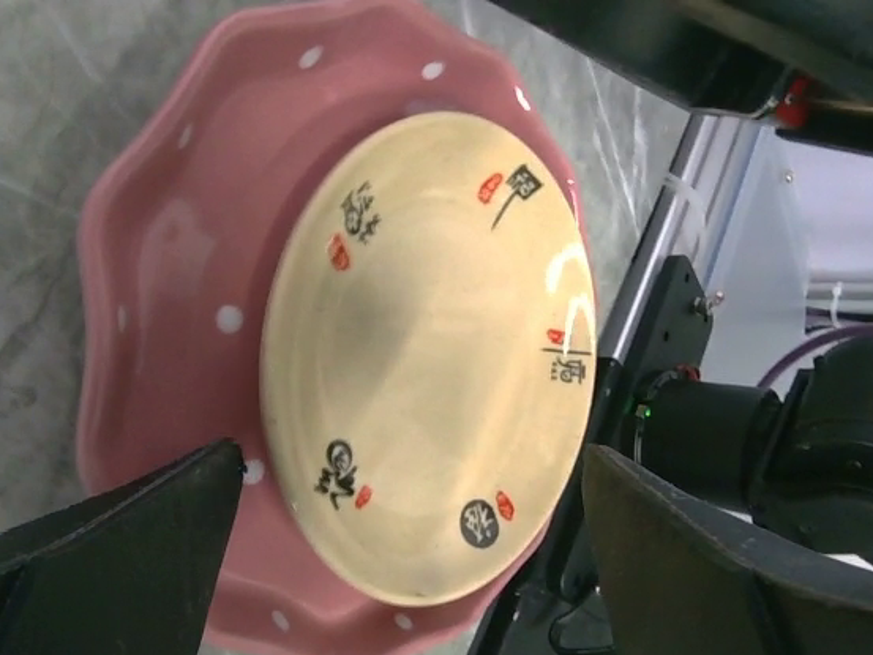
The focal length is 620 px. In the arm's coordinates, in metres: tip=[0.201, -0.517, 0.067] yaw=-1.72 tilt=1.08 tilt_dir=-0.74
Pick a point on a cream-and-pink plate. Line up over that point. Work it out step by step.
Cream-and-pink plate: at (427, 355)
Going straight down, the gripper lands at: (326, 440)
Gap right in the image ≈ 0.041 m
Gap up in the image ≈ 0.023 m
Image right, in the arm's axes = (cos(yaw), sin(yaw)) = (cos(-1.72), sin(-1.72)) = (-0.149, -0.989)
Image up, in the arm's axes = (-sin(yaw), cos(yaw)) = (0.989, -0.149)
Move = gap right × image right + gap up × image up = 0.041 × (-0.149, -0.989) + 0.023 × (0.989, -0.149) = (0.017, -0.044) m
Target = tip + move = (0.201, -0.517) + (0.017, -0.044) = (0.218, -0.561) m
Distance to move = √(0.017² + (-0.044)²) = 0.047 m
Lined up before the move (within 0.02 m)? 0.047 ≥ 0.02, so no
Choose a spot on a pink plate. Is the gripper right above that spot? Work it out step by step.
Pink plate: at (188, 220)
Going straight down, the gripper lands at: (326, 440)
Gap right in the image ≈ -0.037 m
Gap up in the image ≈ 0.055 m
Image right, in the arm's axes = (cos(yaw), sin(yaw)) = (cos(-1.72), sin(-1.72)) = (-0.149, -0.989)
Image up, in the arm's axes = (-sin(yaw), cos(yaw)) = (0.989, -0.149)
Move = gap right × image right + gap up × image up = -0.037 × (-0.149, -0.989) + 0.055 × (0.989, -0.149) = (0.060, 0.028) m
Target = tip + move = (0.201, -0.517) + (0.060, 0.028) = (0.261, -0.489) m
Distance to move = √(0.060² + 0.028²) = 0.066 m
Lined up (within 0.02 m)? 0.066 ≥ 0.02, so no
